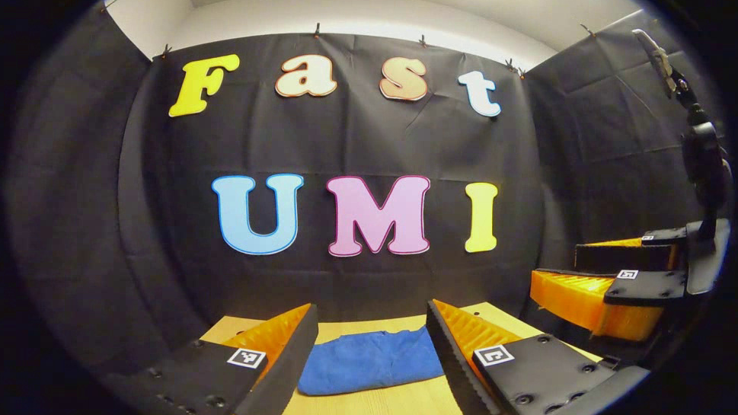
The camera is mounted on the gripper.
Depth-wise, which is further back, the spot at (402, 157) or the blue garment seen at (369, 361)? The spot at (402, 157).
